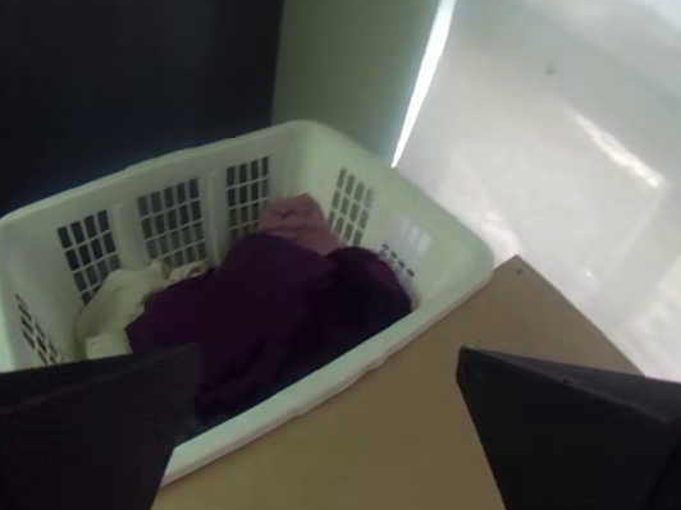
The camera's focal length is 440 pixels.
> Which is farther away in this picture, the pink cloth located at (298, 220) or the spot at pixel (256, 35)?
The spot at pixel (256, 35) is further.
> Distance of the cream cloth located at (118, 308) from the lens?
About 58.1 cm.
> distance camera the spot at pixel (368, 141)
Its depth is about 105.3 cm.
